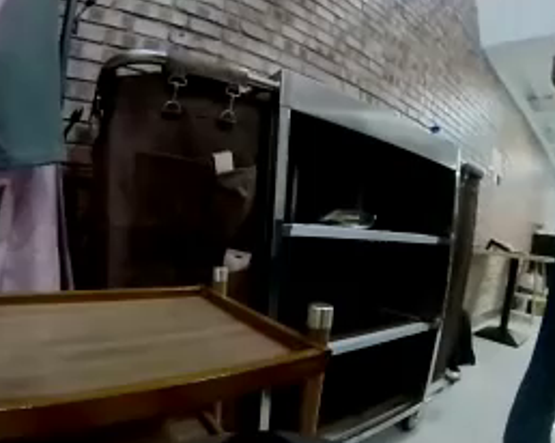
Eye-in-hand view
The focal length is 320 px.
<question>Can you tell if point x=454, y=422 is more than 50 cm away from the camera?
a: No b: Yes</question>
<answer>b</answer>
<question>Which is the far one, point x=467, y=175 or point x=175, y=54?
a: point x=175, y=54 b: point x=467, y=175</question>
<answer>b</answer>
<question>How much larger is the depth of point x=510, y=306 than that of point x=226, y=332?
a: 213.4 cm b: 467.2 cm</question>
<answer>a</answer>
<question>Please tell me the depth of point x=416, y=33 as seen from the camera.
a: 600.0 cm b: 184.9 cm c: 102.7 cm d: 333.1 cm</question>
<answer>b</answer>
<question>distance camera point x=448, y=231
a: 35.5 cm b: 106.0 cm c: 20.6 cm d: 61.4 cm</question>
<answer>b</answer>
